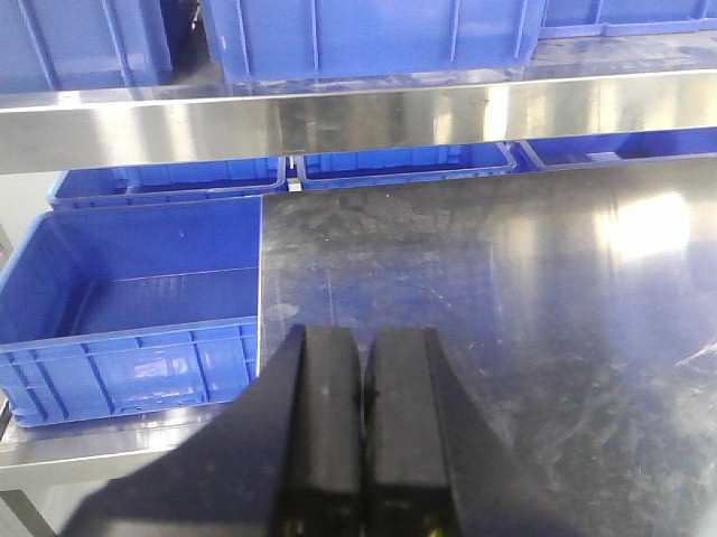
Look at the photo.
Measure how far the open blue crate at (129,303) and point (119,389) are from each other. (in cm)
24.2 centimetres
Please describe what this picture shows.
The picture shows a dark gripper reaching over a shiny metal table, with a blue plastic crate on its left side and more blue containers on and around a metal shelf behind it.
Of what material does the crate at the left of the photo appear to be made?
Rigid plastic.
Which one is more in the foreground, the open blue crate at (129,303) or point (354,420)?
point (354,420)
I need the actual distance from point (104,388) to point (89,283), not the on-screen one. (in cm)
32.1 centimetres
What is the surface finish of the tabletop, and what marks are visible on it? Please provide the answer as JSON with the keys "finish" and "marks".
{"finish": "shiny and reflective", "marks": "scratches and smudges"}
